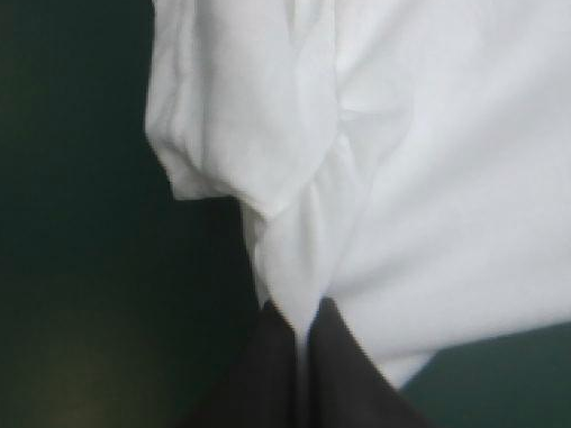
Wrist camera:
- pixel <10, 296> z-depth: 231 millimetres
- viewer distance to pixel <5, 371>: 229 millimetres
- direct distance pixel <301, 384>–pixel <5, 371>: 171 millimetres
- farther object (pixel <198, 225> | pixel <301, 384>): Pixel <198, 225>
- pixel <201, 329> depth value: 227 millimetres
- 3D dist pixel <201, 329> to pixel <221, 211>: 48 millimetres
